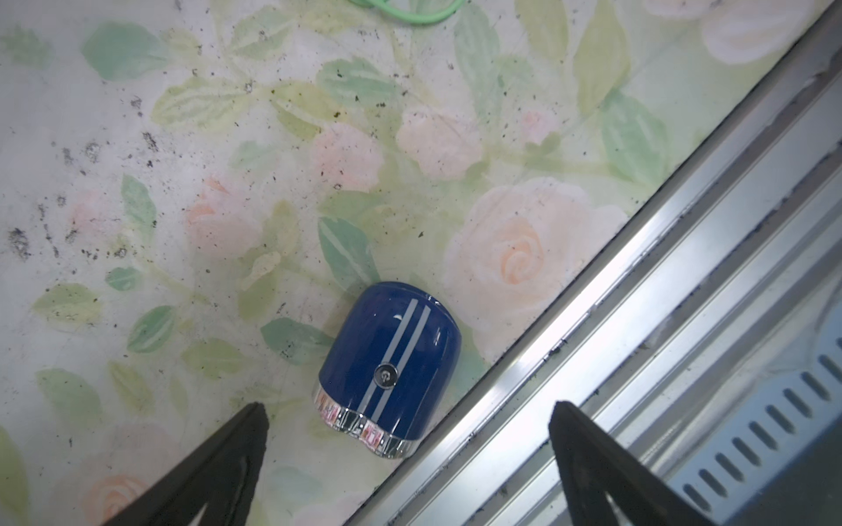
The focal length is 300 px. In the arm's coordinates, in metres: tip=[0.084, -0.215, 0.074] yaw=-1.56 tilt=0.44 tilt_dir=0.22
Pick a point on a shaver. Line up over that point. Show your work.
Shaver: pixel (391, 364)
Going straight down, the gripper lands at: (418, 384)
Offset right in the image ≈ -0.011 m
Offset up in the image ≈ 0.007 m
Image right, in the arm's axes = (cos(yaw), sin(yaw)) = (cos(-1.56), sin(-1.56)) = (0.011, -1.000)
Image up, in the arm's axes = (-sin(yaw), cos(yaw)) = (1.000, 0.011)
Move = offset right × image right + offset up × image up = -0.011 × (0.011, -1.000) + 0.007 × (1.000, 0.011) = (0.007, 0.011) m
Goal = tip + move = (0.084, -0.215) + (0.007, 0.011) = (0.091, -0.204) m
Length of the move = √(0.007² + 0.011²) = 0.013 m
Lined up to begin with (within 0.02 m)? 0.013 < 0.02, so yes
